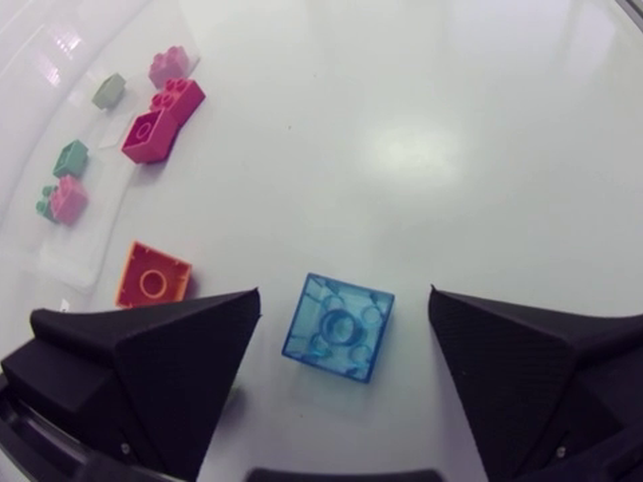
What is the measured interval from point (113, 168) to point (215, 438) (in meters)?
0.217

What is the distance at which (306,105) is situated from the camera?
0.170 m

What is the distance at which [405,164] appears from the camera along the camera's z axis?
0.457 ft

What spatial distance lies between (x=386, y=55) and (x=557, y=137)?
0.121 metres

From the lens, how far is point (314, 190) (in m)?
0.147

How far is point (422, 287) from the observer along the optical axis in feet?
0.386

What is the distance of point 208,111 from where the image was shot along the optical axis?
0.638 feet

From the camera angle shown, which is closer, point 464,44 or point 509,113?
point 509,113

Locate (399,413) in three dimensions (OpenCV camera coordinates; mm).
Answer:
(29, 68, 102)

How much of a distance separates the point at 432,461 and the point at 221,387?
0.085m

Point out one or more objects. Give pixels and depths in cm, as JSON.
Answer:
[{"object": "translucent blue brick", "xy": [339, 328], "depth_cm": 10.1}]

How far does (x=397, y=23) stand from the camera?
18.4cm

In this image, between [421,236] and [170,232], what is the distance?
0.136 metres

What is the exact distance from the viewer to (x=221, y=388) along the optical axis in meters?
0.078

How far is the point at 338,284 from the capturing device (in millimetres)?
105

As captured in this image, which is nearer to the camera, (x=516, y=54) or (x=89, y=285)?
(x=516, y=54)

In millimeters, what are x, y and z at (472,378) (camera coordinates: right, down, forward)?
(43, 41, 74)
